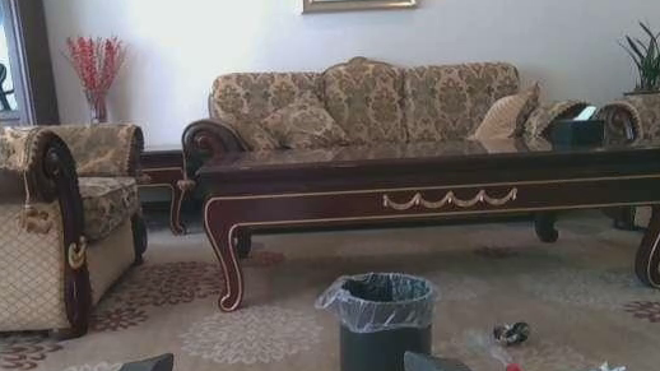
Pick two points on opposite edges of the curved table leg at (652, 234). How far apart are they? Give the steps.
Real span ≈ 29.5 cm
Opposite edges: (652, 205), (652, 287)
Span in the image = 287 - 205 = 82 px
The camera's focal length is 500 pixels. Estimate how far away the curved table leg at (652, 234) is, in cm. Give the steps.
Depth = focal length · real span / span in the image = 500 · 29.5 / 82 = 179.9 cm
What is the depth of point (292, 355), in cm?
143.5
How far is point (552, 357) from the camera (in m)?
1.34
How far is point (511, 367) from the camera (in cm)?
124.4
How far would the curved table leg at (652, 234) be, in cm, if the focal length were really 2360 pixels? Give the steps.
Depth = focal length · real span / span in the image = 2360 · 29.5 / 82 = 849.0 cm
